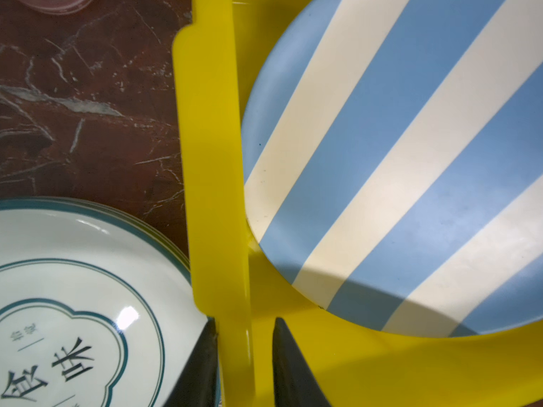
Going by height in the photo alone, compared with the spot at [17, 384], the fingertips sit higher.
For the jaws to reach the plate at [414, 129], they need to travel 7.1 centimetres right, 6.5 centimetres up and 3.7 centimetres forward.
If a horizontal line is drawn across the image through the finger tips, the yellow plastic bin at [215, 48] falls above it.
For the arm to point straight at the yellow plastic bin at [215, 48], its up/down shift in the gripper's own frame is 9.2 centimetres up.
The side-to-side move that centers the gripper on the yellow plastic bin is 0.8 centimetres left.
